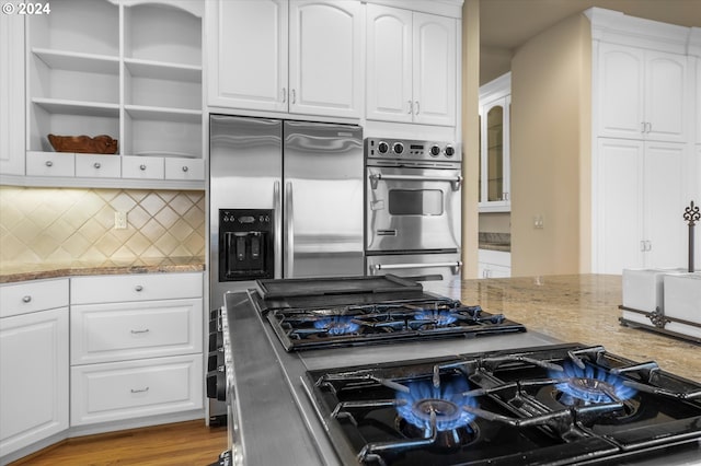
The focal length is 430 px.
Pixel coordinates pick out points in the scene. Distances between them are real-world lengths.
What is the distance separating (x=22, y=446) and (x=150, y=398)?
57cm

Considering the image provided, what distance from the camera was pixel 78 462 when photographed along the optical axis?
6.82ft

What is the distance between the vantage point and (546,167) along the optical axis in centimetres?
380

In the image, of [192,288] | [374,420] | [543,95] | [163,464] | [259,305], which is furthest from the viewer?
[543,95]

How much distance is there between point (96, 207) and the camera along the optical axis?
2750 mm

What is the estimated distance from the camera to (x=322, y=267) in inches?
99.4

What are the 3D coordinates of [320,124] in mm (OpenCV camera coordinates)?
(-181, -655, 2568)

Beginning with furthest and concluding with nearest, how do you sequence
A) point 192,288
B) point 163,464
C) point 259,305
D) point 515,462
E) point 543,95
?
1. point 543,95
2. point 192,288
3. point 163,464
4. point 259,305
5. point 515,462

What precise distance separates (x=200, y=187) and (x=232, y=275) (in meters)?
0.66

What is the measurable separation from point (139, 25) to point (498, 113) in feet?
11.6

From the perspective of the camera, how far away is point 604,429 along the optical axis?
45 centimetres

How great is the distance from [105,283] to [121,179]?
64 cm

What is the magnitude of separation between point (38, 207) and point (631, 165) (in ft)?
14.5

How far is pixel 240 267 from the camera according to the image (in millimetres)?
2393

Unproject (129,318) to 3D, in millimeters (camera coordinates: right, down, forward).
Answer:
(-1203, 469, 2330)

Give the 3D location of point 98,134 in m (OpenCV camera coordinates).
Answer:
(-1.63, -0.64, 2.76)

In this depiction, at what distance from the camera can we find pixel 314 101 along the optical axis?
264 centimetres

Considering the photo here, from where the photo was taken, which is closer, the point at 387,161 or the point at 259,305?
the point at 259,305

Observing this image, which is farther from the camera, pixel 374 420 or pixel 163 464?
pixel 163 464

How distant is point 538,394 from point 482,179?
4683 millimetres

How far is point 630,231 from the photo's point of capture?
143 inches

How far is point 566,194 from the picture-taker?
357 centimetres

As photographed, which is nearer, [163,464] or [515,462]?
[515,462]
